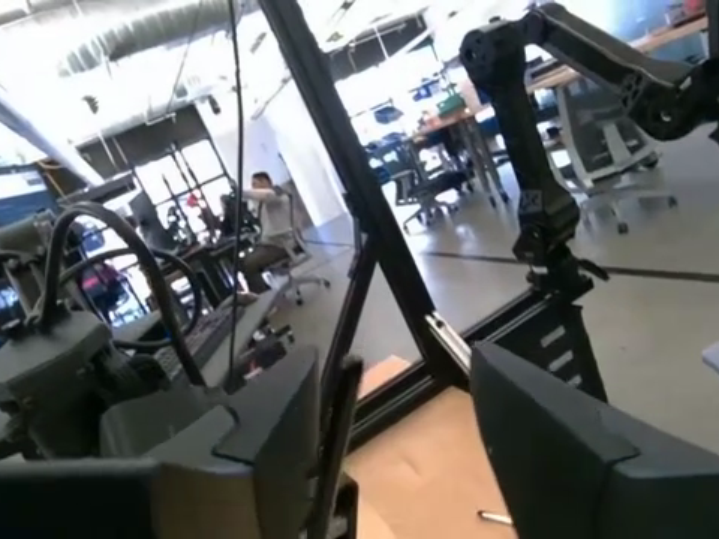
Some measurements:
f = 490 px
Taking depth into account, the spot at pixel [429, 324] and the spot at pixel [592, 184] are 309 centimeters apart.
The camera is separated from the spot at pixel [71, 101] by 411 centimeters.
Going straight from the spot at pixel [370, 177] to the spot at pixel [71, 101] covers 452 centimeters.
The spot at pixel [406, 136] and the spot at pixel [596, 226] differ in depth, and the closer of them is the spot at pixel [596, 226].
Looking through the camera, the spot at pixel [592, 184] is about 328 centimeters away.
As the crow flies, the spot at pixel [596, 226] to the spot at pixel [406, 136] is 233 centimeters.
The camera depth at the spot at pixel [370, 177] is 60 centimeters.
